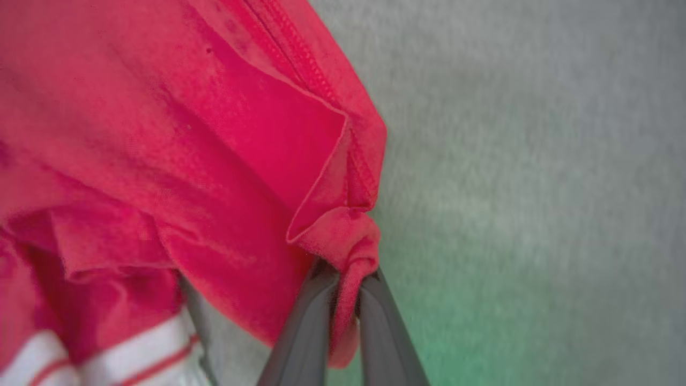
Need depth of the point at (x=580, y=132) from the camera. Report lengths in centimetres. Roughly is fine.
11cm.
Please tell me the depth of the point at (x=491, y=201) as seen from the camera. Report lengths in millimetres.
109mm.
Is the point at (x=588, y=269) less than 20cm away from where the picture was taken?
Yes.
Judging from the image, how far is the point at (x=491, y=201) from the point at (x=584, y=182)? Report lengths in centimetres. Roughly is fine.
4cm.
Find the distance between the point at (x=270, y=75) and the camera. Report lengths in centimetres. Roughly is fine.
10cm.
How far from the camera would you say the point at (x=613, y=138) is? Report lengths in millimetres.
115mm.
